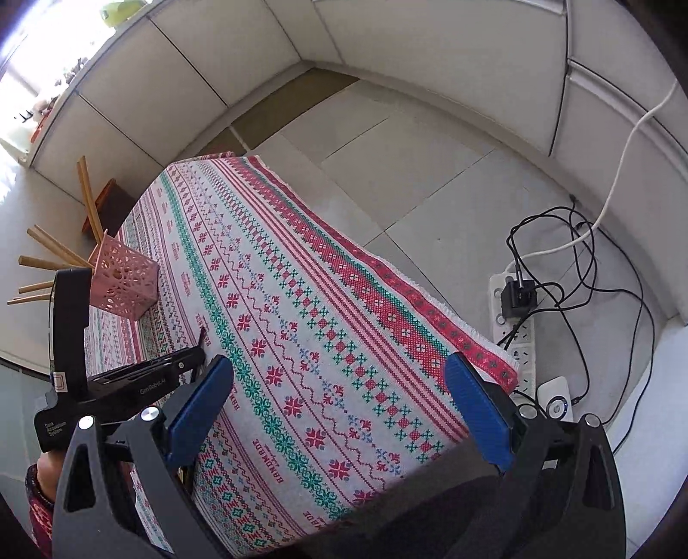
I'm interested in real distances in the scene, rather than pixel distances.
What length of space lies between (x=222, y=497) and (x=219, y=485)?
0.013 m

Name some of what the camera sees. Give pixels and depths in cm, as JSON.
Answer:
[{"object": "white power strip", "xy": [527, 366], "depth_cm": 30.5}]

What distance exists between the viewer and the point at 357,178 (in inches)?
23.04

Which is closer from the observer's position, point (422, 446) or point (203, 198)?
point (422, 446)

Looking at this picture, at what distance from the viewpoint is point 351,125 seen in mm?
674

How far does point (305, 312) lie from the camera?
20.2 centimetres

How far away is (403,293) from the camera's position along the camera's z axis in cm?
19.6

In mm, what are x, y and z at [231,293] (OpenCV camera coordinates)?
(-103, 8, 240)

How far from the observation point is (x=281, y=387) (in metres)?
0.187

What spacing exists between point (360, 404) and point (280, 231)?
168 millimetres

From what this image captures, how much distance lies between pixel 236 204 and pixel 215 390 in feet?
0.834

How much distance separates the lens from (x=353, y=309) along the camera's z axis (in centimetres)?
18.9

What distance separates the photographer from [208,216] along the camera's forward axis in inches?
12.02

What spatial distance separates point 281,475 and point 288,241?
0.199m

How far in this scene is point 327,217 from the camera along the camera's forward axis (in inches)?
22.69

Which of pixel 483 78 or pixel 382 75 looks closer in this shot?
pixel 483 78

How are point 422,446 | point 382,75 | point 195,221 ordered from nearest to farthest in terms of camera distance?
point 422,446 < point 195,221 < point 382,75

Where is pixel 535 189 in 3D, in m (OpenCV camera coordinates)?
(0.407, -0.197, 0.414)
